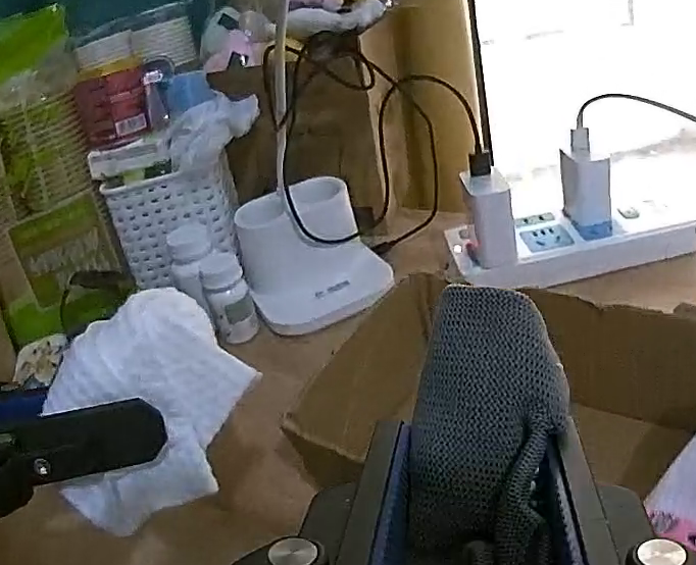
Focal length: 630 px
### Depth estimate for the spot at pixel (666, 475), please. Use inches.
roughly 9.0 in

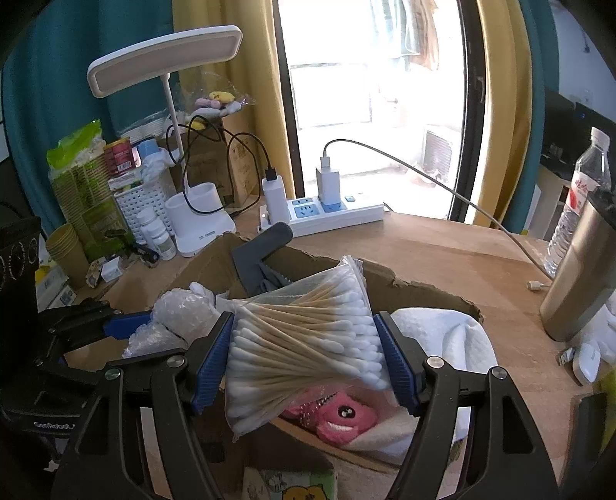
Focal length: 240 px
### Depth estimate for the power strip at (330, 215), please. Use inches.
roughly 13.2 in

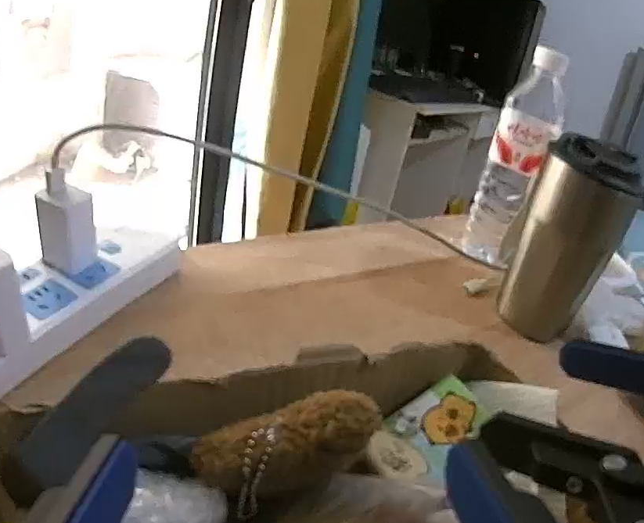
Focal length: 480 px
### Depth estimate for the white power strip at (63, 309), please. Use inches.
roughly 10.6 in

